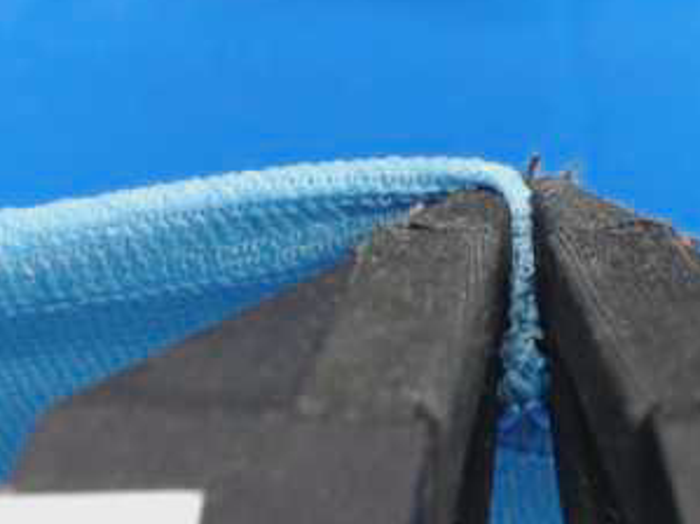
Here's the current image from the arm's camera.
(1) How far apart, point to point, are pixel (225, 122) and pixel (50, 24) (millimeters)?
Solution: 61 millimeters
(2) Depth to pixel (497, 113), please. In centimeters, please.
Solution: 37.9 centimeters
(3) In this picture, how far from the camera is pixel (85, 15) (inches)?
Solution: 15.9 inches
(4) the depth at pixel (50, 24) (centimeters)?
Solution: 40.4 centimeters
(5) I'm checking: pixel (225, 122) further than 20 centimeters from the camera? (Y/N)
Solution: Y
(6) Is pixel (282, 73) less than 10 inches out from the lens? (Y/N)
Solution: N
